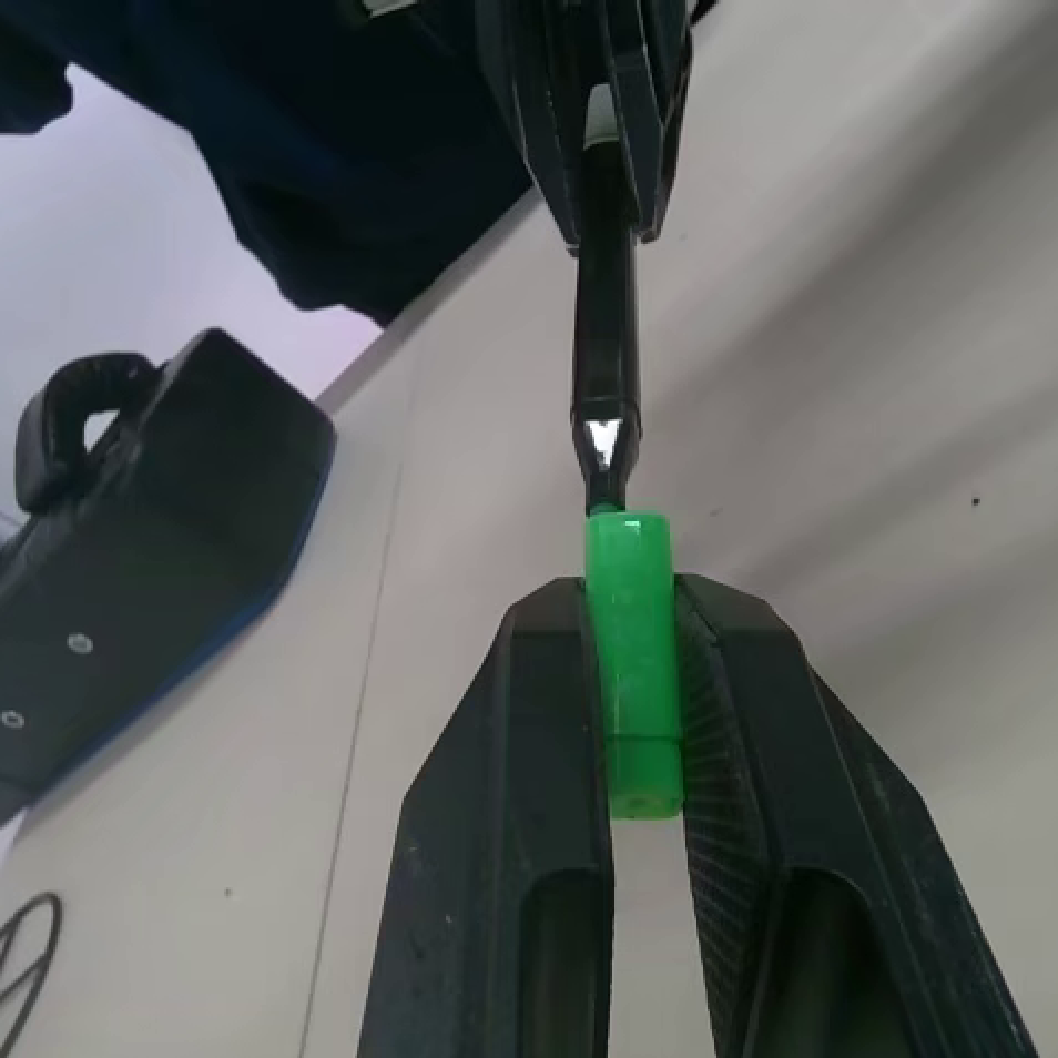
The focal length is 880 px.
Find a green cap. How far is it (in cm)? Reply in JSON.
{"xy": [631, 655], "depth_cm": 9.0}
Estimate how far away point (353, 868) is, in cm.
28.4
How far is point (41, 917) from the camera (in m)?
0.49
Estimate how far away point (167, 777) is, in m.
0.47
